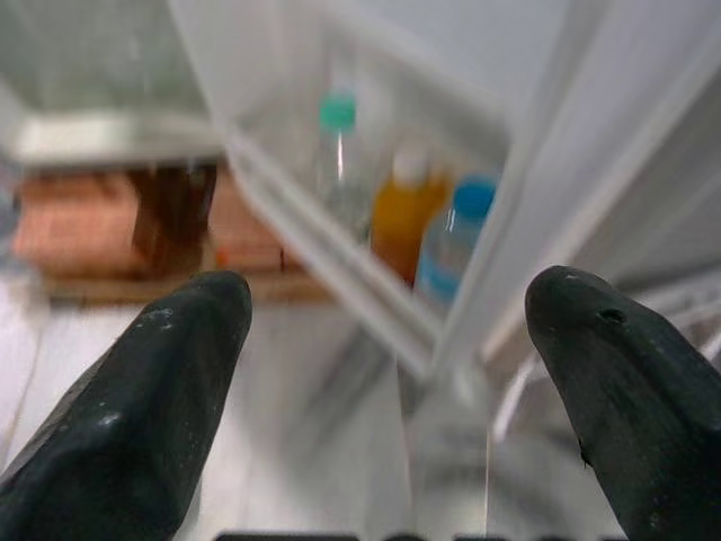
Between the blue-capped bottle at [457, 242] and the orange bottle at [403, 221], the nearer to the camera turns out to be the blue-capped bottle.
Of the two, the spot at pixel [254, 386] and the green cap at [337, 112], the farther is the spot at pixel [254, 386].
Of the two, the spot at pixel [352, 198] and the spot at pixel [135, 203], the one nearest the camera is the spot at pixel [352, 198].
The distance from the camera to the spot at pixel [89, 340] is 83.1 cm.
From the lens, the spot at pixel [459, 143] is about 33.5 cm away.
The distance from the camera to the spot at pixel [483, 291] is 28.4 cm.
The depth of the spot at pixel [607, 407] is 7.3 cm.
